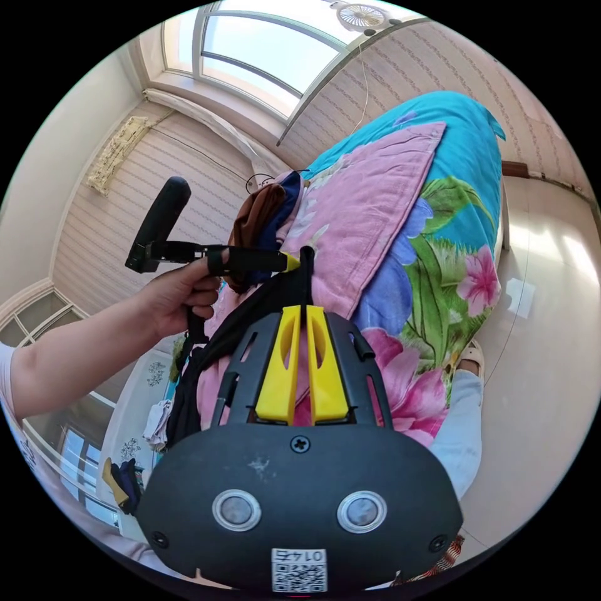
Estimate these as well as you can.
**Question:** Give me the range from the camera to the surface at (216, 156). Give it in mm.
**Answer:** 1520 mm

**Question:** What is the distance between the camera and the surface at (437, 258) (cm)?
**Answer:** 13.5 cm

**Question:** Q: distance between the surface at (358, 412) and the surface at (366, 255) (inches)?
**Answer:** 6.2 in

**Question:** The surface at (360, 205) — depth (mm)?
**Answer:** 212 mm

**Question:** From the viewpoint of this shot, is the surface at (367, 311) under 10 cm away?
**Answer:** no

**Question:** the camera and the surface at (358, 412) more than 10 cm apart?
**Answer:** no

